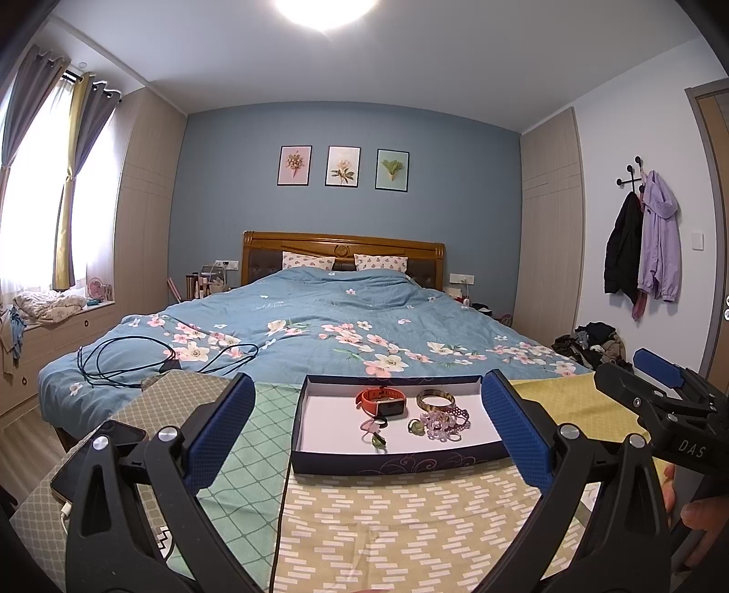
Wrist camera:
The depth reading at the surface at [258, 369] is 0.60 metres.
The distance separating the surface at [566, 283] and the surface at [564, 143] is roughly 1.24 metres.
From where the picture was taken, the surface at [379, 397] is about 0.42 metres away.
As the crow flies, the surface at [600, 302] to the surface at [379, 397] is 1.96 metres.
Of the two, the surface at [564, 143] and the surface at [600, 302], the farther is the surface at [564, 143].
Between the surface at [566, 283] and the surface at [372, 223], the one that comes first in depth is the surface at [566, 283].
